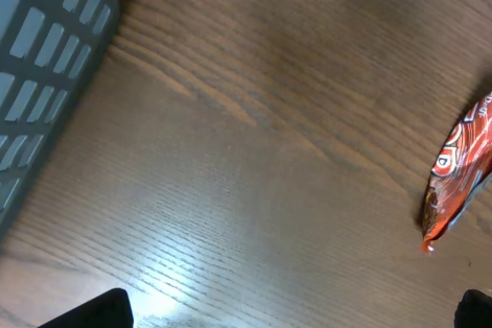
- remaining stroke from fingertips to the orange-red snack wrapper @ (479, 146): 22.8 cm
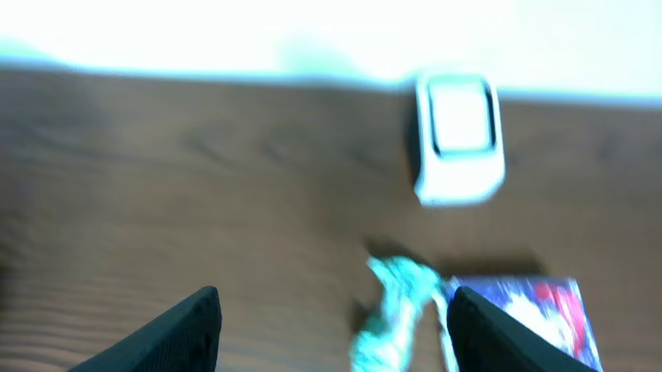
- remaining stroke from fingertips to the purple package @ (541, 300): 15.5 cm
